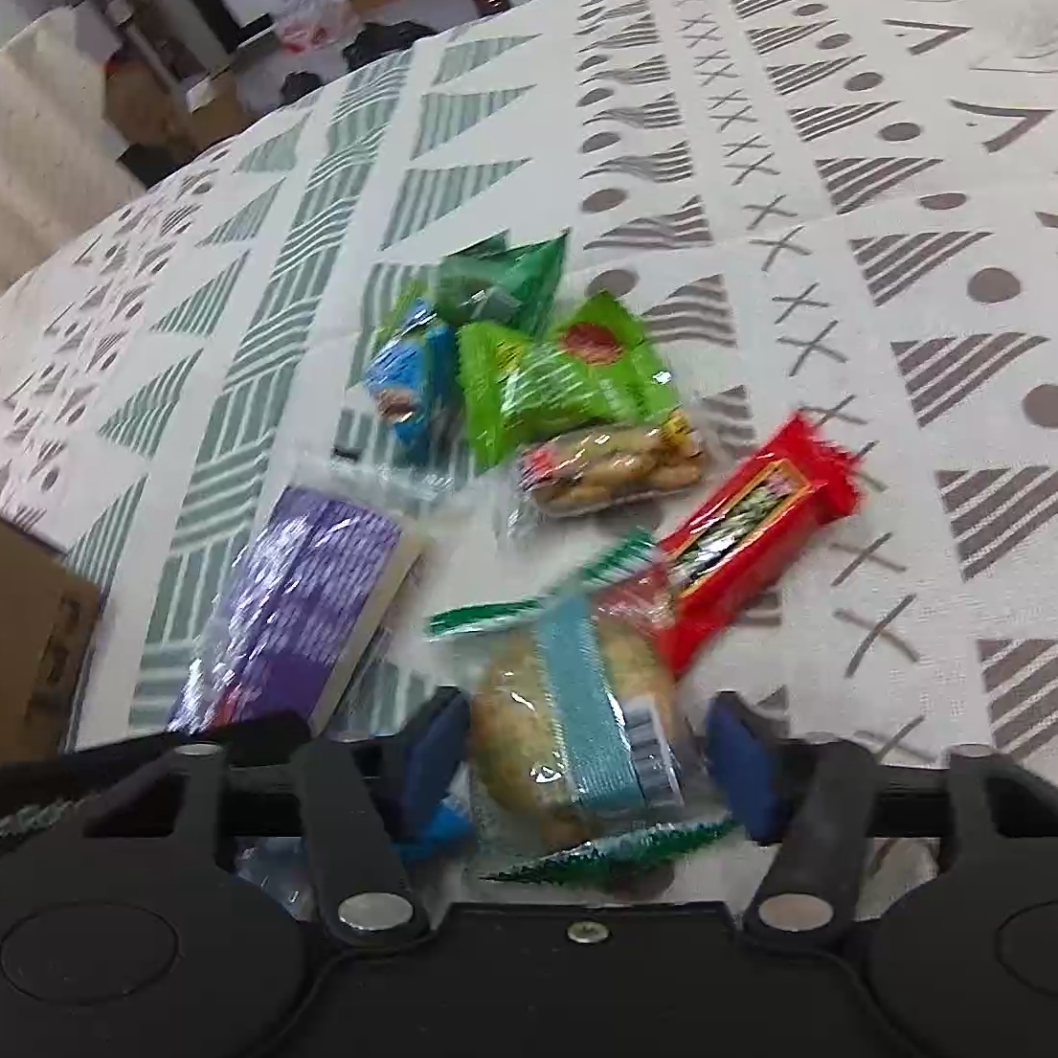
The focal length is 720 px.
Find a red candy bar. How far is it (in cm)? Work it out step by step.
Pixel: (740, 540)
Endpoints: (676, 601), (838, 448)
Apparent size = √((838 - 676)² + (601 - 448)²) = 223 px
Actual size ≈ 5.2 cm
Distance = focal length × actual size / apparent size = 720 × 5.2 / 223 = 16.8 cm
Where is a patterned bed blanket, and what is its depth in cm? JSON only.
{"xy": [894, 186], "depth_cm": 21.1}
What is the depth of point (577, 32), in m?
0.35
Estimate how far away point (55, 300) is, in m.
0.48
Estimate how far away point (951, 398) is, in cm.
17.1
